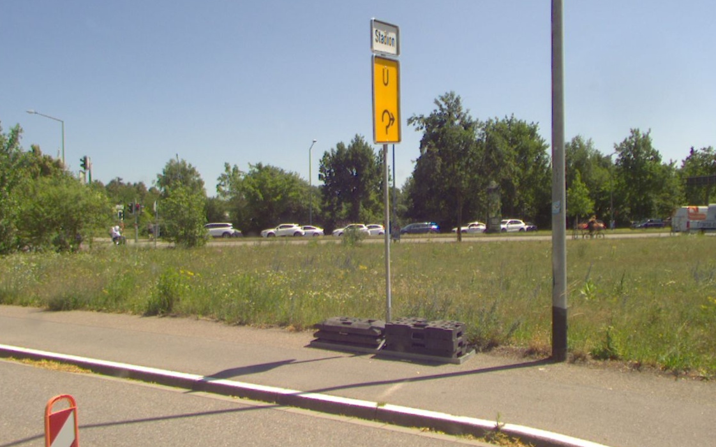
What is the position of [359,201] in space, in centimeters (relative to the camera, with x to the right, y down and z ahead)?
(12, -238, 7247)

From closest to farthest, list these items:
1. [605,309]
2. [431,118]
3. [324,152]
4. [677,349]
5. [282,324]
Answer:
[677,349] → [282,324] → [605,309] → [431,118] → [324,152]

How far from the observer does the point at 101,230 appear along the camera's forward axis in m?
26.6

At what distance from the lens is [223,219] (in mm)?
73160

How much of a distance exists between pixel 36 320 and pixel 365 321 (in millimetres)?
5556

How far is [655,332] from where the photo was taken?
7.21 metres

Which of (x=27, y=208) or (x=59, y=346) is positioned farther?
(x=27, y=208)

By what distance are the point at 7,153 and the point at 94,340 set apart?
20.1 m

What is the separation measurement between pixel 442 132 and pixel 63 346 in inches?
1538

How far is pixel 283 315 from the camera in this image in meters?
8.80

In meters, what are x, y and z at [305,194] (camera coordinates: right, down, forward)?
(-6.35, -3.42, 75.44)

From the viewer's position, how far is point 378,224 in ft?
254

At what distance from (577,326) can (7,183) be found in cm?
2388

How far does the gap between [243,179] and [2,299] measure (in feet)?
194

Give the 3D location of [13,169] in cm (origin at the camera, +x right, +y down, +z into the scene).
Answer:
(-1358, -202, 2443)

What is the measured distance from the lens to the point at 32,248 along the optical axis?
2519 cm

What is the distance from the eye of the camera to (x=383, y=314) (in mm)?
8901

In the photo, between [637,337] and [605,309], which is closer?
[637,337]

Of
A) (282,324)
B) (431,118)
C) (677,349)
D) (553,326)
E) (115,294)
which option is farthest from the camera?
(431,118)

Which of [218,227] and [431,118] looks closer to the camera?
[431,118]

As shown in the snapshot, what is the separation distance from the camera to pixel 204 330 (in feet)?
27.7

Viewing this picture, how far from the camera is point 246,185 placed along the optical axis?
65.2m

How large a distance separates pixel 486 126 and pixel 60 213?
30.1 meters
